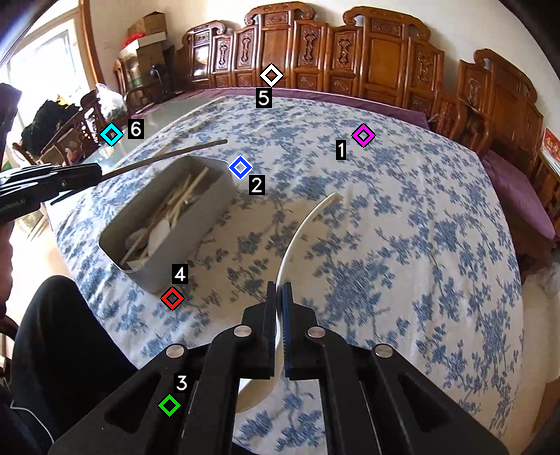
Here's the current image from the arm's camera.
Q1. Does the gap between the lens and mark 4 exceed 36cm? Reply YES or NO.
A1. NO

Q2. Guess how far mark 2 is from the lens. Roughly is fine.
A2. 38cm

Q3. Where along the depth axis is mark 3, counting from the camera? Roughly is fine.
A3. 4cm

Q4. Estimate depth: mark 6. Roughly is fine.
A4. 115cm

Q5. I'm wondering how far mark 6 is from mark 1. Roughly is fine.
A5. 174cm

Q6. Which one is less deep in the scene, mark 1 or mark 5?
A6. mark 1

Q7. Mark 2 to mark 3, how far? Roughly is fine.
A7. 38cm

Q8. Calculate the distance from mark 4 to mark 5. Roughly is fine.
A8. 148cm

